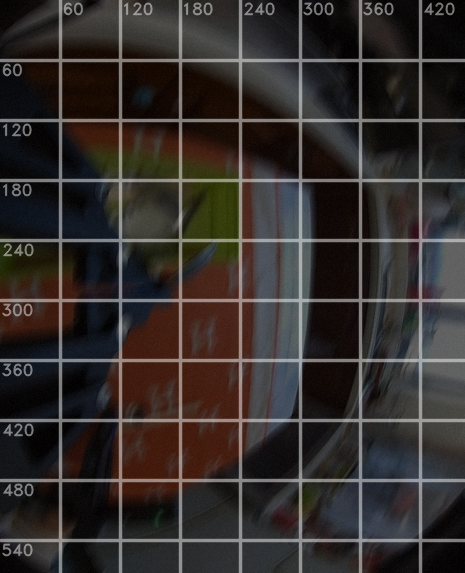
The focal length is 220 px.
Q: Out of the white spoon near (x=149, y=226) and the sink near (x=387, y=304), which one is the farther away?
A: Farther: the sink
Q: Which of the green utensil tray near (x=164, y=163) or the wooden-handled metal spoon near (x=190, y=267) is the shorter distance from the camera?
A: The wooden-handled metal spoon is nearer the lens.
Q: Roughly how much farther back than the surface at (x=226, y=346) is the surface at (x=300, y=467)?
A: 9.5 inches farther.
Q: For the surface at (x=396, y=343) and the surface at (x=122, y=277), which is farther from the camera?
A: The surface at (x=396, y=343) lies farther out.
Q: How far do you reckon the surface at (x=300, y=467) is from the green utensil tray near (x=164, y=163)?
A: Around 39.2 inches.
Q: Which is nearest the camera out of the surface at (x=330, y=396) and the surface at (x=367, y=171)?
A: Looks like the surface at (x=367, y=171).
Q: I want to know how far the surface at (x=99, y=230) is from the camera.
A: The depth is 2.6 inches.
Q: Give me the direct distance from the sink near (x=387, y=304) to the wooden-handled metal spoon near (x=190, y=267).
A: Straight line: 53.4 inches.
